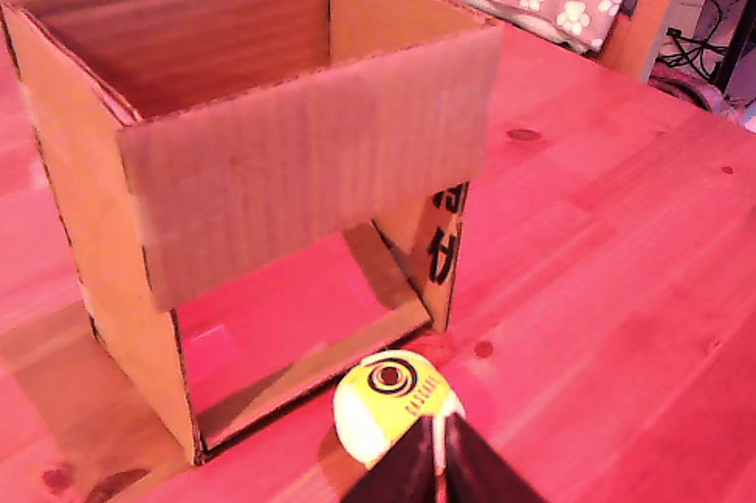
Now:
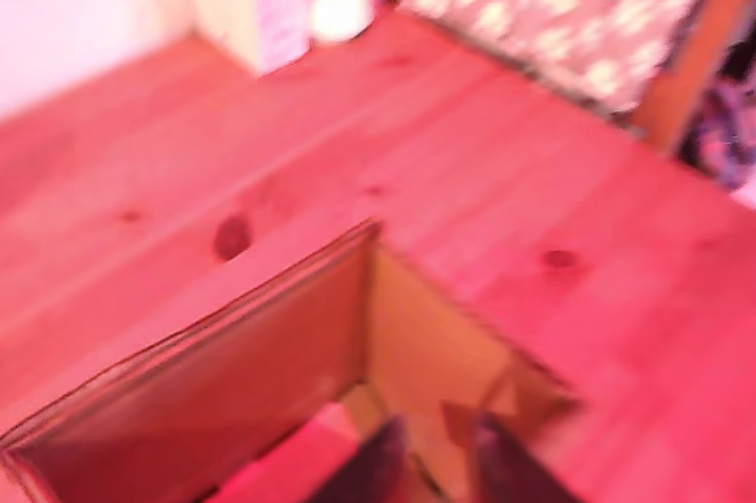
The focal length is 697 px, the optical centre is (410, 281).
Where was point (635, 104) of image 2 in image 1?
[603, 40]
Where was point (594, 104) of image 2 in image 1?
[568, 45]
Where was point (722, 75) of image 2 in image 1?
[703, 83]
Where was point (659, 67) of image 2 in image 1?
[620, 5]
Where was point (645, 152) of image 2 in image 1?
[611, 73]
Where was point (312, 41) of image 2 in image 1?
out of view
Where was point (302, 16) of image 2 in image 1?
out of view
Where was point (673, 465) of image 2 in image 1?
[616, 272]
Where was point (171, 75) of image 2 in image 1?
hidden
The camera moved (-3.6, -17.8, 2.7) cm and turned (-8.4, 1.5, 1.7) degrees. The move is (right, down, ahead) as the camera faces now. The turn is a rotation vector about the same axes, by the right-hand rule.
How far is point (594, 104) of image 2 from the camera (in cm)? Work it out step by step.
Same point in image 1: (568, 45)
Lens distortion: small
Corrected for the turn = (568, 45) rotated by (8.4, -1.5, -1.7) degrees = (549, -79)
Shift in y = -79 - 104 = -183 px
Pixels from centre = -79 - 281 = -360 px
Depth = (focal length * move down - pixels from centre * move ahead) / shift = (697 * (-17.8) - (-360) * 2.7) / (-183) = (-12406.6 - (-972)) / (-183) = -11434.6 / (-183) = 62.5 cm
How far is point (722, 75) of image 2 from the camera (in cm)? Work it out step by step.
Same point in image 1: (703, 83)
Lens distortion: small
Corrected for the turn = (703, 83) rotated by (8.4, -1.5, -1.7) degrees = (690, -39)
Shift in y = -39 - 75 = -114 px
Pixels from centre = -39 - 281 = -320 px
Depth = (focal length * move down - pixels from centre * move ahead) / shift = (697 * (-17.8) - (-320) * 2.7) / (-114) = (-12406.6 - (-864)) / (-114) = -11542.6 / (-114) = 101.3 cm
